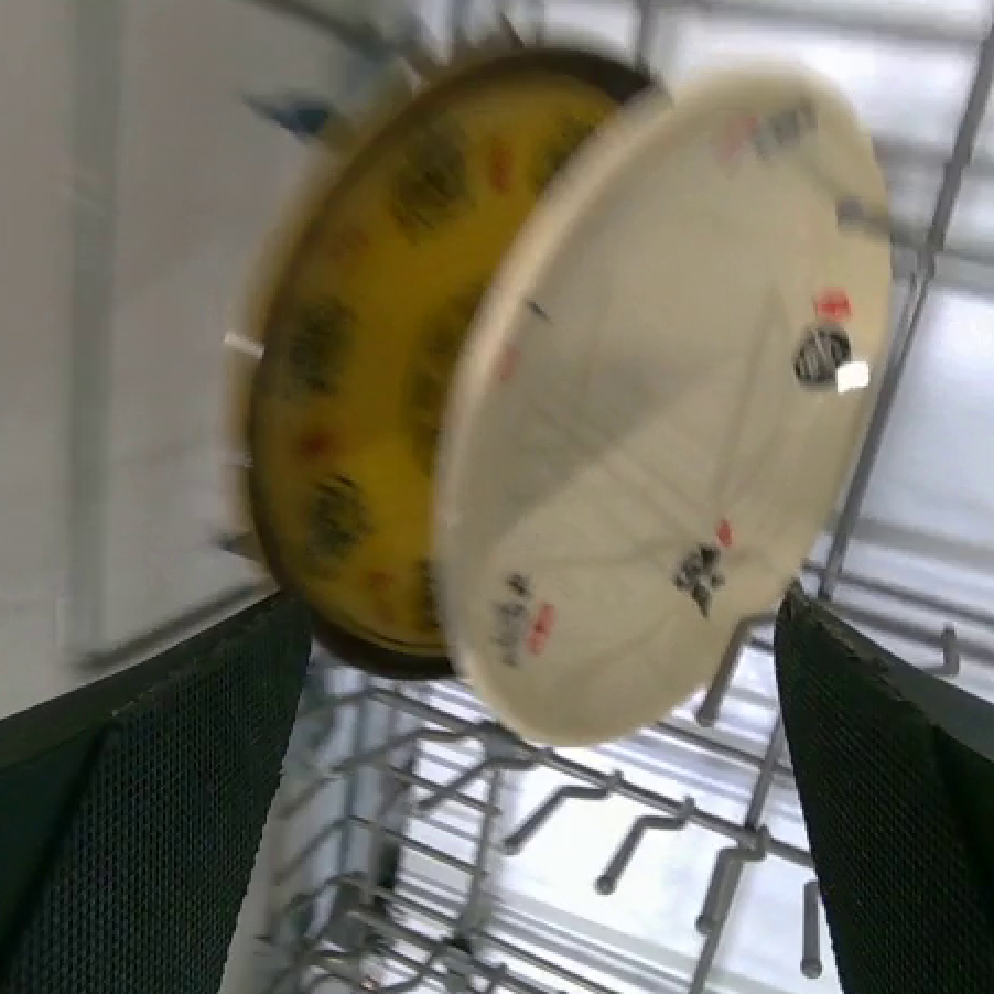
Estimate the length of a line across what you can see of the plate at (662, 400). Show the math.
Physical size ≈ 14.3 cm
Opposite edges: (527, 737), (788, 70)
Size in pixels = sqrt((788 - 527)^2 + (737 - 70)^2) = 716 px
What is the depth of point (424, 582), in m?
0.216
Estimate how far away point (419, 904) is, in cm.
35.7
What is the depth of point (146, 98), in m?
0.169
